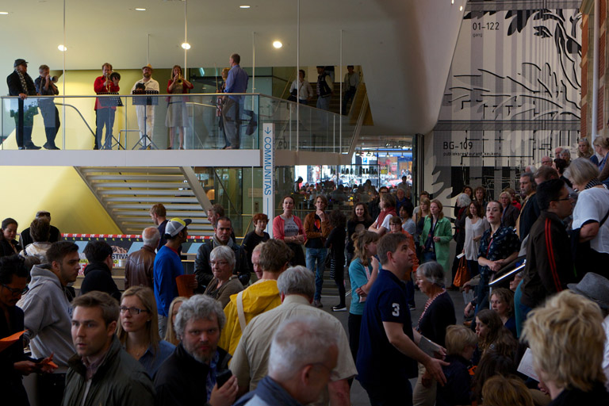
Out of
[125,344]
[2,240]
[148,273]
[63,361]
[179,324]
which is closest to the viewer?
[179,324]

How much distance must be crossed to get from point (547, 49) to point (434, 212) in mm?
19746

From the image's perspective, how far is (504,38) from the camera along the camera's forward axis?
1203 inches

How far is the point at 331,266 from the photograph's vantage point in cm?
1253

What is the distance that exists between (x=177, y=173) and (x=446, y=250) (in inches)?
236

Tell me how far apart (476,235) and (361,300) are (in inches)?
240

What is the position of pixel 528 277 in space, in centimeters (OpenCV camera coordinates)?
(170, 57, 564)

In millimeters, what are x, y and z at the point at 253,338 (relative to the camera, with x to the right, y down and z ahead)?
(-272, 724, 3956)

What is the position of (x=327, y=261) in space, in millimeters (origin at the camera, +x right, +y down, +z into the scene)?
(400, 1030, 13109)

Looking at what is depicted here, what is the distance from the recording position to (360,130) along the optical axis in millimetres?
26414

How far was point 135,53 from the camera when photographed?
2003 centimetres

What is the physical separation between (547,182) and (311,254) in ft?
24.3

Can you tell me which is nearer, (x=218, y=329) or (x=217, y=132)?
(x=218, y=329)

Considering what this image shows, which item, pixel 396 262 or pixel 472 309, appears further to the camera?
pixel 472 309

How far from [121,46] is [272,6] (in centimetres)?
551

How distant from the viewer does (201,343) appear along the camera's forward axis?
11.6 feet

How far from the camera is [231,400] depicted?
3.37m

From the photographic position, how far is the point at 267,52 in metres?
20.3

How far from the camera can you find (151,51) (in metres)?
20.1

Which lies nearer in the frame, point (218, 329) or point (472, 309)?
point (218, 329)

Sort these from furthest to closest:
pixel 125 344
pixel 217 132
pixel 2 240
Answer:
pixel 217 132 → pixel 2 240 → pixel 125 344

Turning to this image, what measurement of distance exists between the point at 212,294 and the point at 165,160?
8.37 m

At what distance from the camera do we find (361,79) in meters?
23.9
